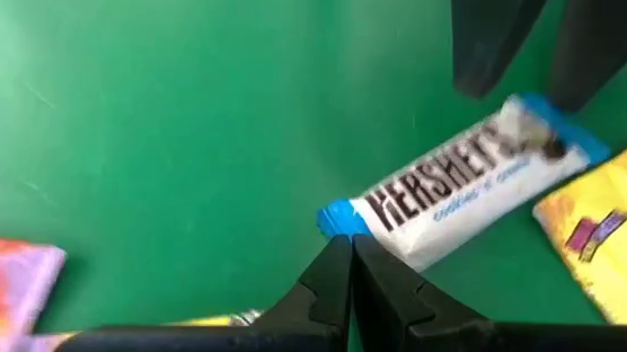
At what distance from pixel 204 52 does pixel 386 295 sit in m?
0.13

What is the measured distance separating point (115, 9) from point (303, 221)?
0.14 meters

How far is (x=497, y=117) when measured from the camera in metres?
0.12

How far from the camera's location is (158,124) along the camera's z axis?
0.460ft

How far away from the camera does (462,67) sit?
107 mm

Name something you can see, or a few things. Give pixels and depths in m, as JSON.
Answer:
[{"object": "white-and-blue candy bar", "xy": [453, 192], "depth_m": 0.111}]

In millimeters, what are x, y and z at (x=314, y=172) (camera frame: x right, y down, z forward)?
(0, -1, 128)

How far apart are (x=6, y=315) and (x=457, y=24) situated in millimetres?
156

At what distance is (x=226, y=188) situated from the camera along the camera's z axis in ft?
0.41

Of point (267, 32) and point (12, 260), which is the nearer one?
point (12, 260)

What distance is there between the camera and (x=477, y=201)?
11.0 cm

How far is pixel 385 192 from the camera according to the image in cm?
11.4

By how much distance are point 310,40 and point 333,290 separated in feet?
0.38

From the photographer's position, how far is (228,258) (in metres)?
0.12

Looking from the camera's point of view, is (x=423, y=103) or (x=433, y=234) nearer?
(x=433, y=234)

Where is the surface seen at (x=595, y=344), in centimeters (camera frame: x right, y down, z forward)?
(2.8, 1.6, 3.4)

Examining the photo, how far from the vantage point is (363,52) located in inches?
5.93
